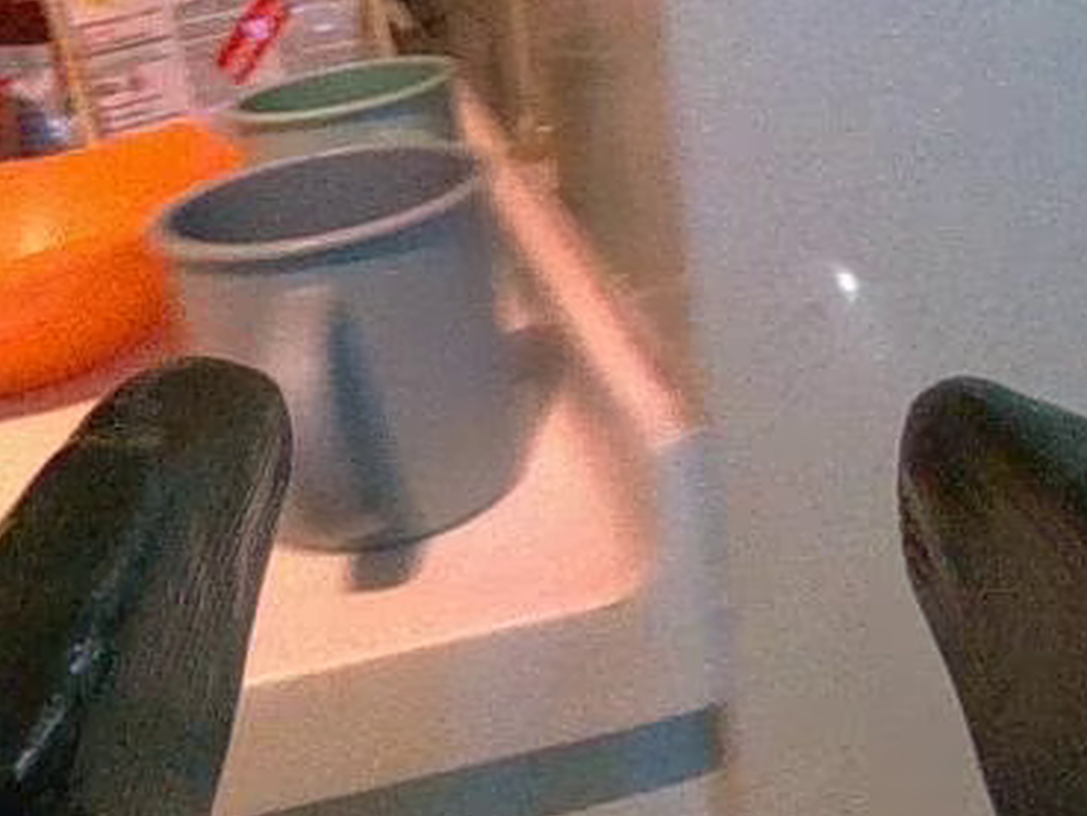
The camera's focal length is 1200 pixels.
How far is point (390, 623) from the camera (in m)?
0.260
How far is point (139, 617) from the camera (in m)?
0.067
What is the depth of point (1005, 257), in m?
0.233
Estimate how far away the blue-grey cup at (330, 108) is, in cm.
40.9
